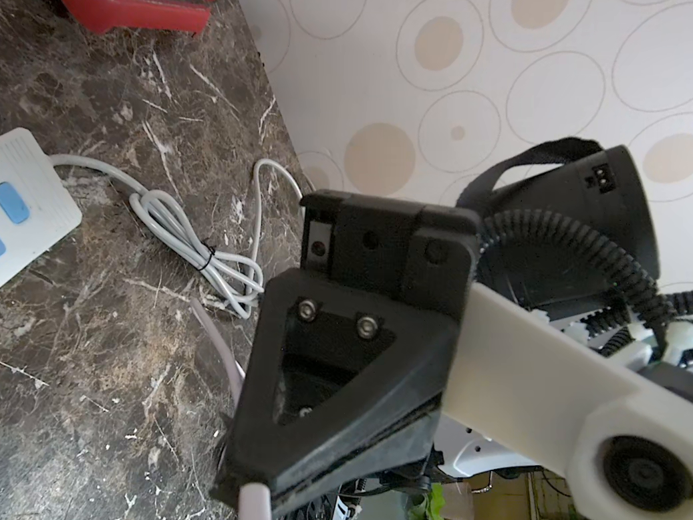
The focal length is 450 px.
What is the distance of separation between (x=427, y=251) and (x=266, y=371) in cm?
6.3

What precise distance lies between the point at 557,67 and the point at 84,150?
57.3 centimetres

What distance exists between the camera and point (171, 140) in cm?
39.6

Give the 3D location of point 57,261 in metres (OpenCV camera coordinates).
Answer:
(-0.185, 0.000, 0.258)

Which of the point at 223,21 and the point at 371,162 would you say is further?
the point at 371,162

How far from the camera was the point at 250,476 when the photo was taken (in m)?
0.099

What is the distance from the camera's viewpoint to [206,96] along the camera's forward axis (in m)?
0.468

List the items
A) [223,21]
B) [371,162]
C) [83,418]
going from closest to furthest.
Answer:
[83,418], [223,21], [371,162]

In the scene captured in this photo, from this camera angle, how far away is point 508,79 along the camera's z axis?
0.659m

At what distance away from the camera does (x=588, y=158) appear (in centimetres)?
21.4

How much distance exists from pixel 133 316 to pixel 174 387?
6.5cm

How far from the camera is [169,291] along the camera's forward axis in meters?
0.352

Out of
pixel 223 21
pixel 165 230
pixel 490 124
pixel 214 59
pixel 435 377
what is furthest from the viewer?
pixel 490 124

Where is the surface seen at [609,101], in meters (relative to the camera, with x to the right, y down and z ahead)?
(0.309, -0.177, 0.654)

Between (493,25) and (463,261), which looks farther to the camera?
(493,25)

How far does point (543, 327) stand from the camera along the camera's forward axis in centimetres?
15.3

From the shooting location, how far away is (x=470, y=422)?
0.177 m

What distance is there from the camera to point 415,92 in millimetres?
681

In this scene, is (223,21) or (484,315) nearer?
(484,315)

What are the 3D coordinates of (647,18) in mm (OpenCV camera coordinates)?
(321, -246, 611)

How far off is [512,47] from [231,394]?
1.737 feet

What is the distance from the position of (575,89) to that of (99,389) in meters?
0.644

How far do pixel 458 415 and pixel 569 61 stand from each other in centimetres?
57.9
